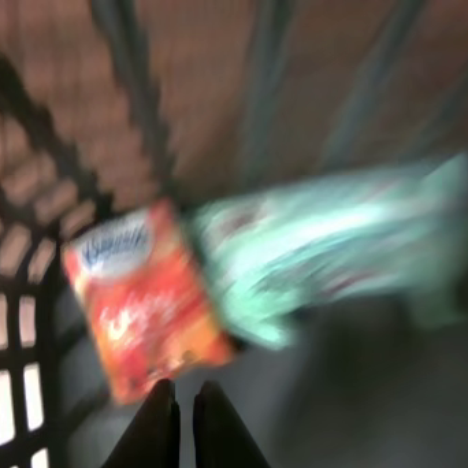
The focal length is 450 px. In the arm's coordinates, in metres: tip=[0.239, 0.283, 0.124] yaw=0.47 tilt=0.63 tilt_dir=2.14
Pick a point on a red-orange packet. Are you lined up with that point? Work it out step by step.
Red-orange packet: pixel (129, 260)
Where the gripper would land if it went straight down: (195, 368)
Error right in the image ≈ -0.027 m
Error up in the image ≈ 0.042 m
Image right, in the arm's axes = (cos(yaw), sin(yaw)) = (cos(0.47), sin(0.47)) = (0.892, 0.453)
Image up, in the arm's axes = (-sin(yaw), cos(yaw)) = (-0.453, 0.892)
Move = error right × image right + error up × image up = -0.027 × (0.892, 0.453) + 0.042 × (-0.453, 0.892) = (-0.043, 0.025) m
Target = tip + move = (0.239, 0.283) + (-0.043, 0.025) = (0.196, 0.308) m
Distance to move = √((-0.043)² + 0.025²) = 0.050 m
Lined up (within 0.02 m)? 0.050 ≥ 0.02, so no
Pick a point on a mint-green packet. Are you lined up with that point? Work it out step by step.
Mint-green packet: pixel (323, 240)
Where the gripper would land if it went straight down: (195, 368)
Error right in the image ≈ 0.050 m
Error up in the image ≈ 0.050 m
Image right, in the arm's axes = (cos(yaw), sin(yaw)) = (cos(0.47), sin(0.47)) = (0.892, 0.453)
Image up, in the arm's axes = (-sin(yaw), cos(yaw)) = (-0.453, 0.892)
Move = error right × image right + error up × image up = 0.050 × (0.892, 0.453) + 0.050 × (-0.453, 0.892) = (0.022, 0.067) m
Target = tip + move = (0.239, 0.283) + (0.022, 0.067) = (0.261, 0.350) m
Distance to move = √(0.022² + 0.067²) = 0.071 m
Lined up (within 0.02 m)? 0.071 ≥ 0.02, so no
